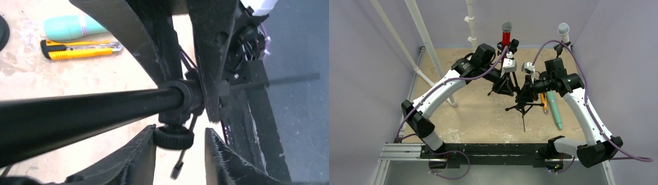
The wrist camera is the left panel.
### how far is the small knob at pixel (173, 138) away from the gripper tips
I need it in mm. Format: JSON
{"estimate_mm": 30}

